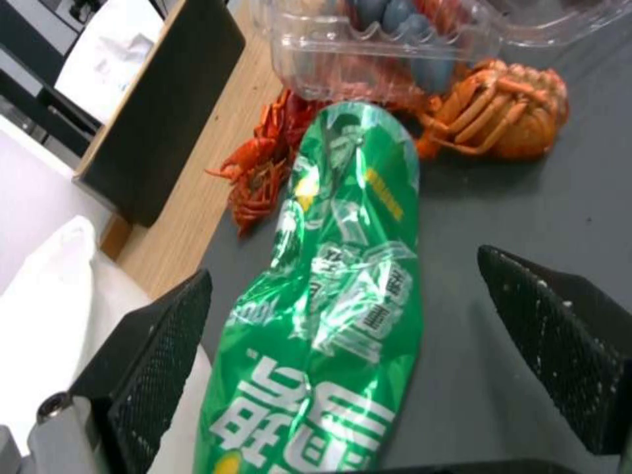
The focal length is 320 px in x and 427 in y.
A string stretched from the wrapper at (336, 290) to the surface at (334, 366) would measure 22 millimetres.
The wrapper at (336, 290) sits 129 millimetres from the camera.
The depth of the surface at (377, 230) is 136 millimetres.
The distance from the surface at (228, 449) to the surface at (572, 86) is 196 millimetres.
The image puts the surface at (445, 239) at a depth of 158 millimetres.
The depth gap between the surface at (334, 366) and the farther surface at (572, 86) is 28 millimetres.
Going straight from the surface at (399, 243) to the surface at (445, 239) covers 32 millimetres.
